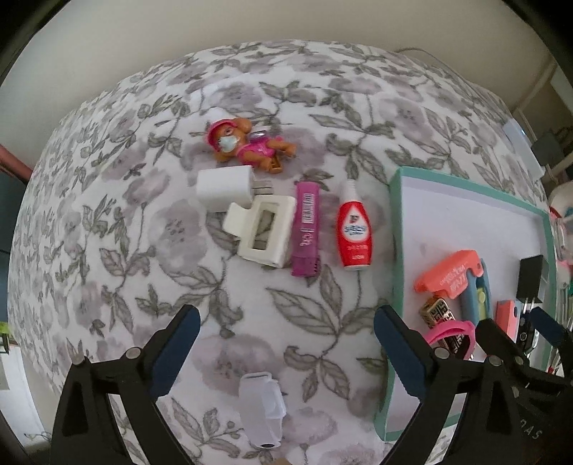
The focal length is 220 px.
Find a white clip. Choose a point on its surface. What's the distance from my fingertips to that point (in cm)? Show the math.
Where the fingertips would meet: pixel (285, 303), depth ≈ 13.1 cm
White clip: pixel (241, 221), depth ≈ 16.6 cm
Forward = object depth − fingertip depth = 16.6 − 13.1 = 3.5 cm
Right of the fingertips ≈ -3.3 cm
Down from the fingertips ≈ -5.3 cm
Distance = √(forward² + right² + down²) = √(3.5² + (-3.3)² + (-5.3)²) = 7.2 cm
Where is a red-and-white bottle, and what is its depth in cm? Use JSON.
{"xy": [353, 223], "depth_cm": 16.3}
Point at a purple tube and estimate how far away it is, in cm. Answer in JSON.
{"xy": [305, 259], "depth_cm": 16.9}
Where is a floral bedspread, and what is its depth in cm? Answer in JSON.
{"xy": [116, 243], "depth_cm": 19.5}
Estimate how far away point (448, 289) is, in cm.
13.9
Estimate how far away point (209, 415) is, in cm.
15.0
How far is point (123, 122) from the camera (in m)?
0.249
